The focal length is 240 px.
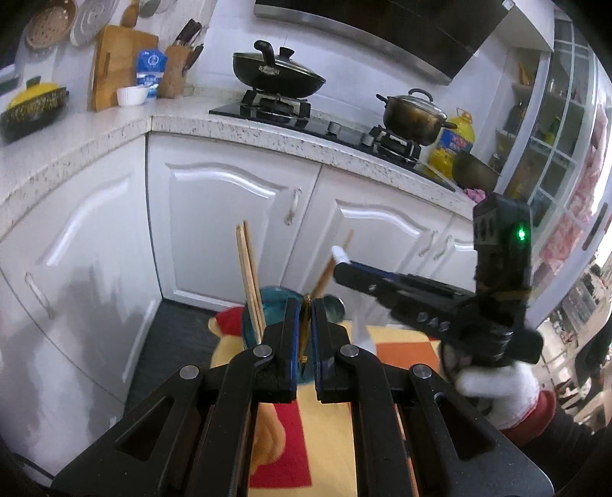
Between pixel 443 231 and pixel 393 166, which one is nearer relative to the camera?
pixel 393 166

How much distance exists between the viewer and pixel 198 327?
837mm

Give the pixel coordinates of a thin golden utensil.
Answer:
[306,328]

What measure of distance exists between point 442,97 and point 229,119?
1.047m

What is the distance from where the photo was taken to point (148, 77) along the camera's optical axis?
1.608 feet

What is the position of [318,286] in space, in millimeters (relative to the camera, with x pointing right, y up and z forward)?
(19, -44, 287)

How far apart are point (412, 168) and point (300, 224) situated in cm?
38.1

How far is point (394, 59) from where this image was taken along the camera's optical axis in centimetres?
74.2

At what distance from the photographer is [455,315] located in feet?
0.349

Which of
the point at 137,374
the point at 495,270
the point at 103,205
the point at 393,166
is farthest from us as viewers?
the point at 137,374

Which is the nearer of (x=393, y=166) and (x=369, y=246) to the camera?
(x=393, y=166)

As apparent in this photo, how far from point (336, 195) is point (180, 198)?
41.4cm

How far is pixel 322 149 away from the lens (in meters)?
0.480

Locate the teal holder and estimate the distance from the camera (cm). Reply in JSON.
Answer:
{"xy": [273, 306], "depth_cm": 30.0}

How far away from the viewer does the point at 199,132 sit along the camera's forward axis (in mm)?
438

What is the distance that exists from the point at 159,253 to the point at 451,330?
81.0cm

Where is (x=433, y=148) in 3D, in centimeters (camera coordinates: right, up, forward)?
(64.6, 50.2, 95.6)

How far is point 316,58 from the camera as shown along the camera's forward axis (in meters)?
0.762

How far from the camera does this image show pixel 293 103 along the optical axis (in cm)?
70.5
